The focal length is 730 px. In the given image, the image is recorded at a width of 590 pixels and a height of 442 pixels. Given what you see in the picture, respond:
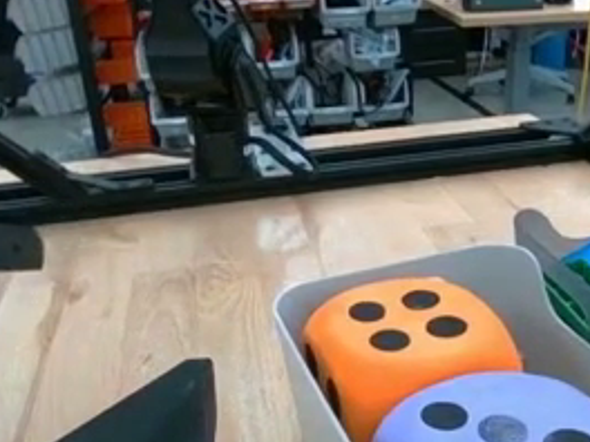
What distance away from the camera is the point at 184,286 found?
1.767ft

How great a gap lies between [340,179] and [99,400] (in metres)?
0.352

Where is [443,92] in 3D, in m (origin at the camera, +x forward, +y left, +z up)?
(3.726, -0.772, 0.660)

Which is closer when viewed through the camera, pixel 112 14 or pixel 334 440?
pixel 334 440

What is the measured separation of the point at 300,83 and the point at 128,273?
1873 mm

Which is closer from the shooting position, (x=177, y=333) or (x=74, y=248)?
(x=177, y=333)

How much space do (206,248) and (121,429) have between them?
52.1 centimetres

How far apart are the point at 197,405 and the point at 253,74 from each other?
60.5 centimetres

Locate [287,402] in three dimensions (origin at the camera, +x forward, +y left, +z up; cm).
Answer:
(39.8, 0.4, -10.2)

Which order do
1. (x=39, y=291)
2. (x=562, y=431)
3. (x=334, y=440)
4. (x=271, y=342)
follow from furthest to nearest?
(x=39, y=291) > (x=271, y=342) > (x=334, y=440) > (x=562, y=431)

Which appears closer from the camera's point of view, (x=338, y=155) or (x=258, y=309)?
(x=258, y=309)

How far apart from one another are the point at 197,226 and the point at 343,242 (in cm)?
13.5

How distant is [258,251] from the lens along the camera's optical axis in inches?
23.05

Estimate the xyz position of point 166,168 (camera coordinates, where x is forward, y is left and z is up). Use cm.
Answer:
(73.7, 12.7, 5.1)

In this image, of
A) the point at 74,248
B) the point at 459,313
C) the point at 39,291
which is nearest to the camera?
the point at 459,313

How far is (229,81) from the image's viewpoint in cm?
65.3

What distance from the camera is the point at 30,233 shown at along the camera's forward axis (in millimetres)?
358

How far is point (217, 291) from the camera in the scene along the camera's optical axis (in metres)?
0.527

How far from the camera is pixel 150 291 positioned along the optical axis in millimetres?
536

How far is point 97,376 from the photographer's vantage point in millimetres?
440

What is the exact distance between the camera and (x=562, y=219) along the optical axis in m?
0.590

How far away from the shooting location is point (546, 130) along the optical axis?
2.454 ft

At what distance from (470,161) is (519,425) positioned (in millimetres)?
500
